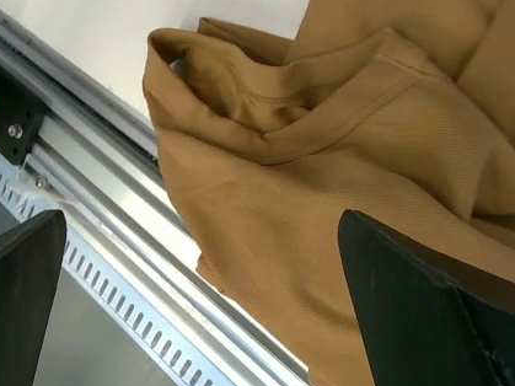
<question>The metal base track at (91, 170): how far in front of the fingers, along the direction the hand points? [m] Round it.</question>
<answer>0.18 metres.</answer>
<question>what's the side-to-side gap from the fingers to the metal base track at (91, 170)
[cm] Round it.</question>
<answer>Left 10 centimetres.</answer>
